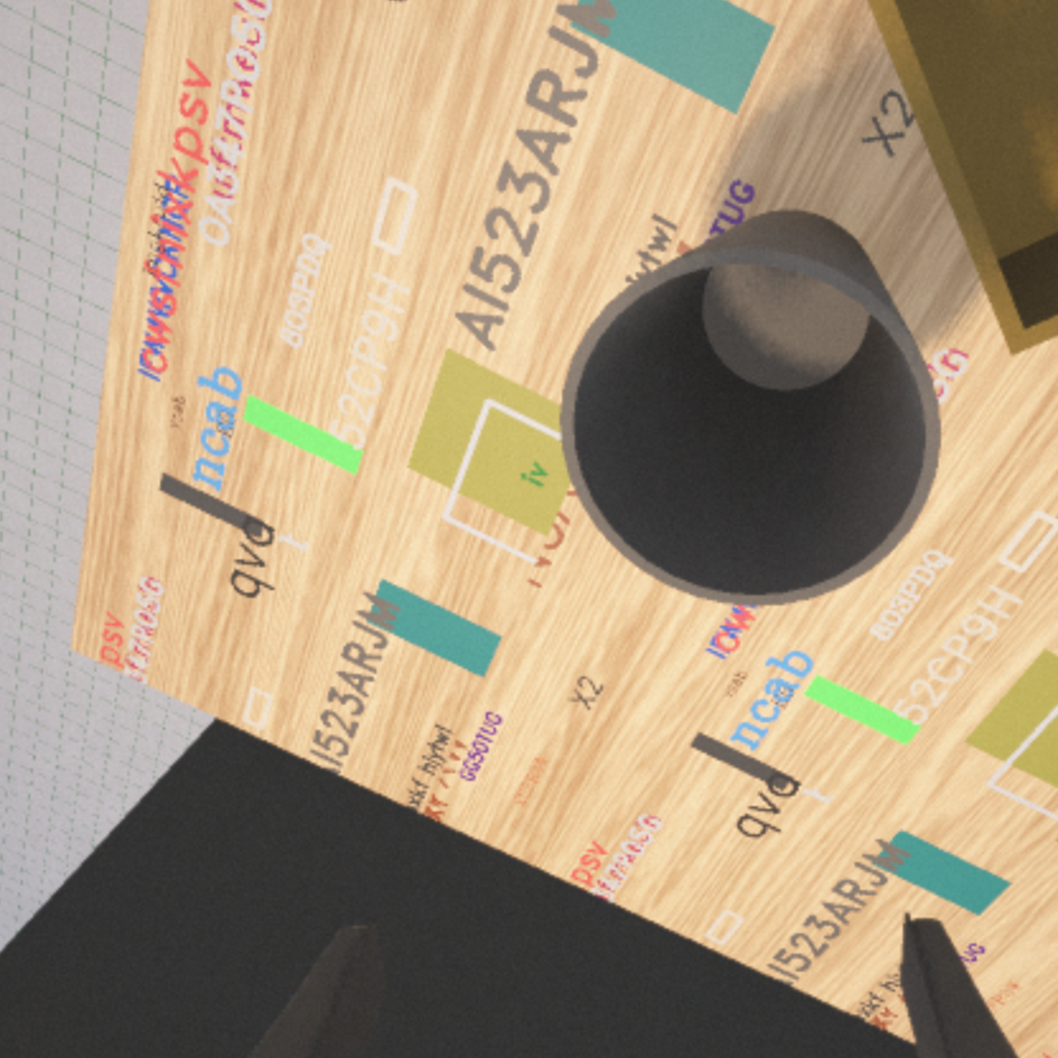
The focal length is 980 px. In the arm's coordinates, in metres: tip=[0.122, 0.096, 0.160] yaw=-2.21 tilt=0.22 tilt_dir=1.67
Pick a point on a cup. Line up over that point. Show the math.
Cup: at (754, 415)
Going straight down, the gripper lands at: (751, 505)
Offset right in the image ~ -0.005 m
Offset up in the image ~ 0.006 m
Image right, in the arm's axes = (cos(yaw), sin(yaw)) = (cos(-2.21), sin(-2.21)) = (-0.597, -0.803)
Image up, in the arm's axes = (-sin(yaw), cos(yaw)) = (0.803, -0.597)
Move = offset right * image right + offset up * image up = -0.005 * (-0.597, -0.803) + 0.006 * (0.803, -0.597) = (0.008, 0.000) m
Target = tip + move = (0.122, 0.096) + (0.008, 0.000) = (0.130, 0.096) m
Distance to move = sqrt(0.008**2 + 0.000**2) = 0.008 m
Already lined up (within 0.02 m)? 0.008 < 0.02, so yes
